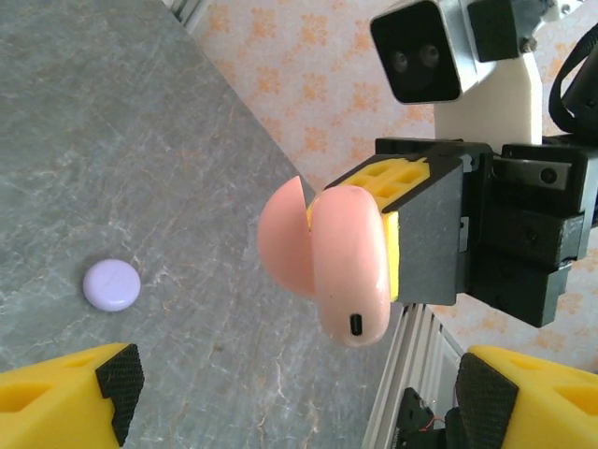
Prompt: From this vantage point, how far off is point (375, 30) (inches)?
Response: It's roughly 6.3 inches from the lens.

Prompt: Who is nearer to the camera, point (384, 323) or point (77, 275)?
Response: Point (384, 323) is closer to the camera.

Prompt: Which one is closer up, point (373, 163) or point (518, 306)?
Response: Point (518, 306) is closer to the camera.

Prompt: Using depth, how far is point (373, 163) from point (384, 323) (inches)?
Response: They're about 3.7 inches apart.

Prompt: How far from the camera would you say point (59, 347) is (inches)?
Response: 11.8 inches or so.

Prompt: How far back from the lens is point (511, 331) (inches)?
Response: The camera is 27.9 inches from point (511, 331).

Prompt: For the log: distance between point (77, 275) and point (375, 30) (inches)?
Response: 12.6 inches

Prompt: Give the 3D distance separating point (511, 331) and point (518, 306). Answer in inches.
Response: ~26.6 inches

